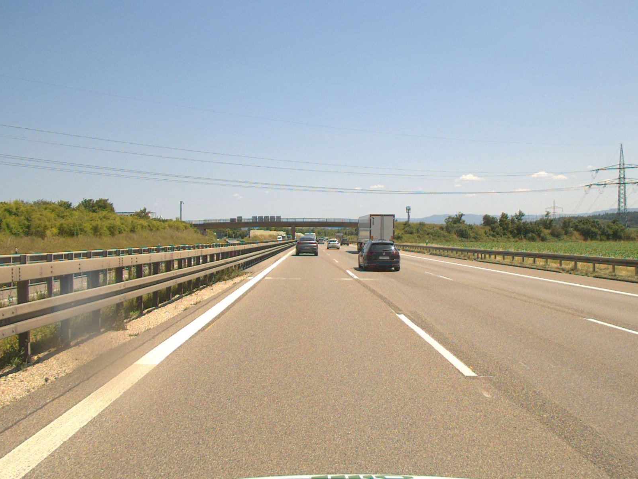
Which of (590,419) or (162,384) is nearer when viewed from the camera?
(590,419)

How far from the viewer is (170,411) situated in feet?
18.6

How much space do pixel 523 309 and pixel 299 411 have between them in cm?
954

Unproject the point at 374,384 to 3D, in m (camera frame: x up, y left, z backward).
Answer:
(-1.45, -0.59, -6.76)

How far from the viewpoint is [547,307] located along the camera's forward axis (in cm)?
1436

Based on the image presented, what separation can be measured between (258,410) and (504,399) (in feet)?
7.70

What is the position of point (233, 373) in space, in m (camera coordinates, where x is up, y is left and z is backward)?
(-1.43, 0.96, -7.27)

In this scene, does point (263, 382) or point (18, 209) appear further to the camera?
point (18, 209)

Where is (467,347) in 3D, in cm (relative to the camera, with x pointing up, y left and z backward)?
(-145, -211, -913)

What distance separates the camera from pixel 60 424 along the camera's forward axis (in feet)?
17.3

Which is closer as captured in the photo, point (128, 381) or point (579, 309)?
point (128, 381)

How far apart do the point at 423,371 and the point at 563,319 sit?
5953 mm

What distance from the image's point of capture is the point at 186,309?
13.8 metres

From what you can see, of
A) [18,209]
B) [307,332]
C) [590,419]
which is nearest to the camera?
[590,419]

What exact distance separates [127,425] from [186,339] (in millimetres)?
4377

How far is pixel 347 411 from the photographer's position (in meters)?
5.77

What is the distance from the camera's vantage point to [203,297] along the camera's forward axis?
647 inches

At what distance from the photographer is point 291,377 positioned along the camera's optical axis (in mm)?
7110

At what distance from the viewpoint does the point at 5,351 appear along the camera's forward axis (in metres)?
8.50

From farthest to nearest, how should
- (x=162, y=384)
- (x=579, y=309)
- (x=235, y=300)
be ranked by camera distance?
1. (x=235, y=300)
2. (x=579, y=309)
3. (x=162, y=384)

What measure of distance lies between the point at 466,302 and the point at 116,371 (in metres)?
10.0

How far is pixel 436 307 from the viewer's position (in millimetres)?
14404

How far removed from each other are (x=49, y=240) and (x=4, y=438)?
244ft
